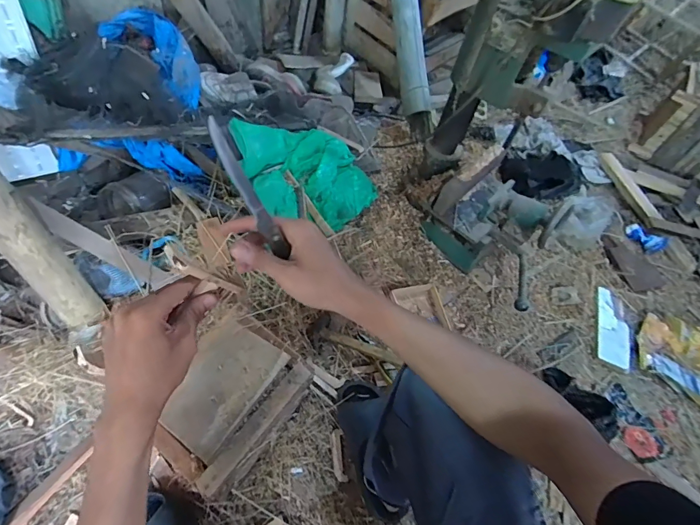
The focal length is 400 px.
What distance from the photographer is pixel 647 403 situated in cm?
99.0

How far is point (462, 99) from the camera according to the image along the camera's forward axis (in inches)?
34.87

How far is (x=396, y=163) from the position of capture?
1208 mm

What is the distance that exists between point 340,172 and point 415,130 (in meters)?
0.38

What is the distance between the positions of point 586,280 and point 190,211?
41.38 inches

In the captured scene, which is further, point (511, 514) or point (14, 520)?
point (14, 520)

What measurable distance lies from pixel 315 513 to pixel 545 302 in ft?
2.50

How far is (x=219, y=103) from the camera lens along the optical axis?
46.79 inches

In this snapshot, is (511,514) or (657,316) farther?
(657,316)

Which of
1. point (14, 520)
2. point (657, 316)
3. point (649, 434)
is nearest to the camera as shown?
point (14, 520)

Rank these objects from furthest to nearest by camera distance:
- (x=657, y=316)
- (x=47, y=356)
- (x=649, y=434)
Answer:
(x=657, y=316) → (x=649, y=434) → (x=47, y=356)

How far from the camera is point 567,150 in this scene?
133.5cm

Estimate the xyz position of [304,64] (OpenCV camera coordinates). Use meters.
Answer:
(-0.174, -0.731, 1.479)

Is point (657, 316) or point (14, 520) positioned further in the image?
point (657, 316)

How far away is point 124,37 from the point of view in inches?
44.06

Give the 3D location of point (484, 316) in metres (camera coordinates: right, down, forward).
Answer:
(0.330, 0.133, 1.044)

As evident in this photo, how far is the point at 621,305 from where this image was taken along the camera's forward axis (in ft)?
3.72

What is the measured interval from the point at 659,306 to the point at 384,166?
821mm

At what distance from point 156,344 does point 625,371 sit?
1.08 m

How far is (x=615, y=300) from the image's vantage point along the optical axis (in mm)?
1141

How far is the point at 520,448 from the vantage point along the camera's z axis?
0.38 m

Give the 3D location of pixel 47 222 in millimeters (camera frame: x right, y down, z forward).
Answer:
(-605, -80, 751)

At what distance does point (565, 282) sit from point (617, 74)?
1.29 m
